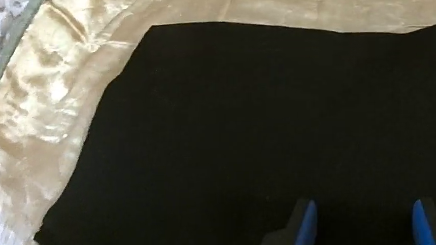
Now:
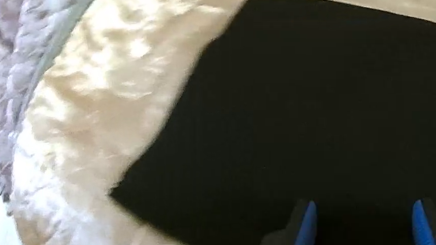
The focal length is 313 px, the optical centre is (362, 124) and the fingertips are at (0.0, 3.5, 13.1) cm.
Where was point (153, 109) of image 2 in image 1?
[68, 152]
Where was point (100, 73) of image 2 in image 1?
[26, 119]
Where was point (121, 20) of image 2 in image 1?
[40, 64]
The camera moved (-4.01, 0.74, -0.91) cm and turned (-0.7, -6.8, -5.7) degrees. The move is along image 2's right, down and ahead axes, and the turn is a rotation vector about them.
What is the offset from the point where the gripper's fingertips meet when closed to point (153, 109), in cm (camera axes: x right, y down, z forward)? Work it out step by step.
In image 1: (68, 152)
Lens distortion: too large to triangulate
Depth ~ 15.7 cm
Right of the camera ~ -12.5 cm
Down from the camera ~ -0.9 cm
Offset = (right, down, depth) - fingertips = (-12.5, -0.9, 15.7) - (0.0, 3.5, 13.1) = (-12.5, -4.4, 2.6) cm
Between the fingers? no
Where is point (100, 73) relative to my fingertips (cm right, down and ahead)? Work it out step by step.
In image 1: (26, 119)
Lens distortion: too large to triangulate
Depth ~ 16.0 cm
Right of the camera ~ -18.4 cm
Down from the camera ~ -3.6 cm
Offset = (right, down, depth) - fingertips = (-18.4, -3.6, 16.0) - (0.0, 3.5, 13.1) = (-18.4, -7.1, 2.9) cm
Between the fingers? no
